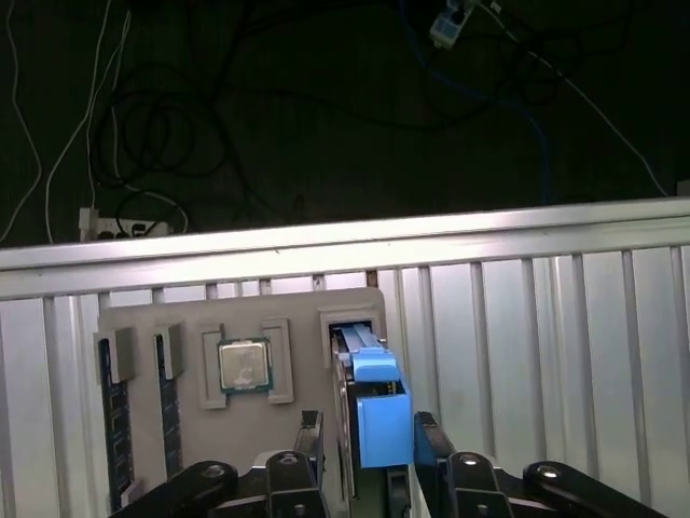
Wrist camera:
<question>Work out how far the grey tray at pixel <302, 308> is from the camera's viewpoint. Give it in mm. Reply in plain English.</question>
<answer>The z-distance from the camera to the grey tray at pixel <302, 308> is 311 mm.</answer>
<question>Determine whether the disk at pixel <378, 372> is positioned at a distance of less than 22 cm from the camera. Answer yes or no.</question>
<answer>yes</answer>
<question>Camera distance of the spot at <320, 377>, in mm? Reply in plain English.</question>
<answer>Measured from the camera, the spot at <320, 377> is 309 mm away.</answer>
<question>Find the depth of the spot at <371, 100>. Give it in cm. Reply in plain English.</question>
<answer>Seen from the camera, the spot at <371, 100> lies at a depth of 115.1 cm.</answer>
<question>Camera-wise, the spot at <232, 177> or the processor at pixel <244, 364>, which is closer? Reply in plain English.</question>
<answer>In the depth comparison of the spot at <232, 177> and the processor at pixel <244, 364>, the closer one is the processor at pixel <244, 364>.</answer>
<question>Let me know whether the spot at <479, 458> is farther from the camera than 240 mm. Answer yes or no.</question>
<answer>no</answer>
